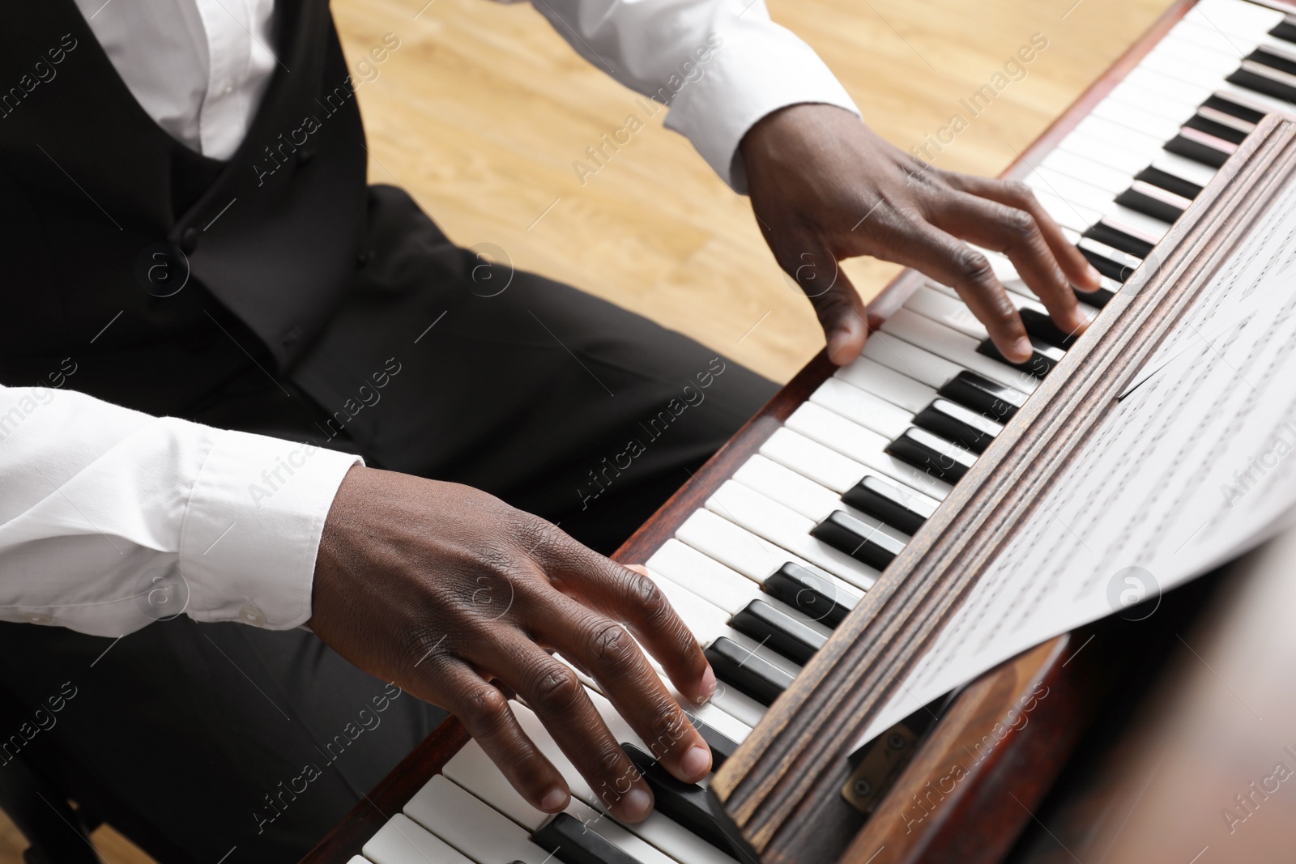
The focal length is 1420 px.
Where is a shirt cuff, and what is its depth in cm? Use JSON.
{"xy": [257, 530], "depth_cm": 75.9}
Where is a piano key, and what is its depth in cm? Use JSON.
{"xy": [786, 531], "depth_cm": 84.3}
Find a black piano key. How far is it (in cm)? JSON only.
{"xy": [679, 799], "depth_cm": 72.4}
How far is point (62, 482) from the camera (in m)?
0.761
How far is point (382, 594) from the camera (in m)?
0.751
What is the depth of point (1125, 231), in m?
1.009
